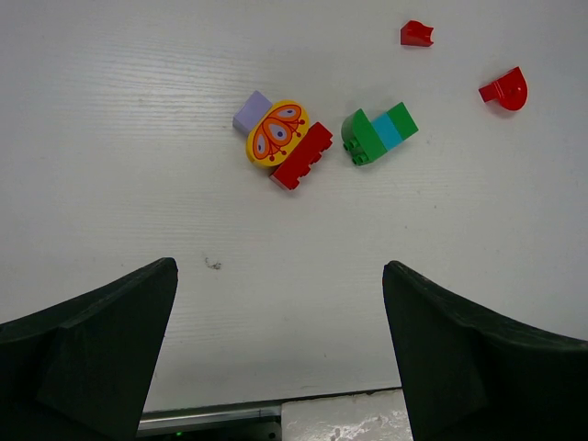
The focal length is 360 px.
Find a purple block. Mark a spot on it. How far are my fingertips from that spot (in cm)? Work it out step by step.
Where the fingertips would meet: pixel (276, 267), depth ≈ 14.9 cm
Purple block: pixel (258, 105), depth ≈ 30.6 cm
Forward = object depth − fingertip depth = 30.6 − 14.9 = 15.7 cm
Right of the fingertips ≈ -2.1 cm
Down from the fingertips ≈ -12.0 cm
Distance = √(forward² + right² + down²) = √(15.7² + (-2.1)² + (-12.0)²) = 19.9 cm
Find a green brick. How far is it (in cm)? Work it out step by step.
Position in the image: (399, 114)
Edges: (394, 106), (411, 134)
Size in pixels = √((411 − 394)² + (134 − 106)²) = 33 px
Real size ≈ 3.1 cm
Distance from the camera = focal length × real size / size in pixels = 360 × 3.1 / 33 = 33.8 cm
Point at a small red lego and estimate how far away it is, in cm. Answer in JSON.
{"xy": [509, 89], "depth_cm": 36.7}
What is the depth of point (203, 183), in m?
0.331
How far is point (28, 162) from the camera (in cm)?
30.3
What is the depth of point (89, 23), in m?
0.305
